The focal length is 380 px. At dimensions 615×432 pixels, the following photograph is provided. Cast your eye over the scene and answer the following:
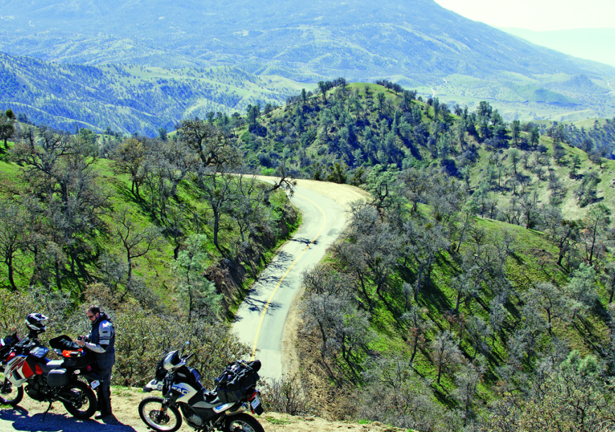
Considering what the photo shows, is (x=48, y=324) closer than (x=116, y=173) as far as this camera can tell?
Yes

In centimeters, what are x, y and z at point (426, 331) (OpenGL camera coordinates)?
(1481, -1440, -4767)

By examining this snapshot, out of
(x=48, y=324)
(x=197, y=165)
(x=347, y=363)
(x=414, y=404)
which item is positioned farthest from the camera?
(x=197, y=165)

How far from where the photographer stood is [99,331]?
11680mm

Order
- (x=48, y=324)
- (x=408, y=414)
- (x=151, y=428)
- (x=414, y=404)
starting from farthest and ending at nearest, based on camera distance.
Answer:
(x=414, y=404) → (x=408, y=414) → (x=48, y=324) → (x=151, y=428)

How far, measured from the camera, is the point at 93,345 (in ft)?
37.7

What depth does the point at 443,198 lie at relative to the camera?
67492 millimetres

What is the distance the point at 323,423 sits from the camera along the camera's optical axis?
13.8 metres

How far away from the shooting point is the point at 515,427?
20.6 m

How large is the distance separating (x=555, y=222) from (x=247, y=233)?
63.0 m

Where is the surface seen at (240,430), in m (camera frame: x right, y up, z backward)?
(-1.94, -6.20, -11.18)

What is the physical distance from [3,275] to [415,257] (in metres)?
48.5

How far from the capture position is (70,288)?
36.1 meters

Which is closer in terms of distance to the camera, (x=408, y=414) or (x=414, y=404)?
(x=408, y=414)

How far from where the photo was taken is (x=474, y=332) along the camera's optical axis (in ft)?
167

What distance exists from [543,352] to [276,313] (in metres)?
38.3

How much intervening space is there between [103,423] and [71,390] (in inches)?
56.2

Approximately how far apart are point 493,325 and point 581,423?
1560 inches

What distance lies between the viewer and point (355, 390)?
1346 inches

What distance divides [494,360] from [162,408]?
1917 inches

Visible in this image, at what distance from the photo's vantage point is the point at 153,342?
766 inches

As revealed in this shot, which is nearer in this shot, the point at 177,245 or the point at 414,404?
the point at 414,404

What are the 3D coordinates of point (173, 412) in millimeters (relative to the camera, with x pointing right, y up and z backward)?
(-4082, -6009, -11838)
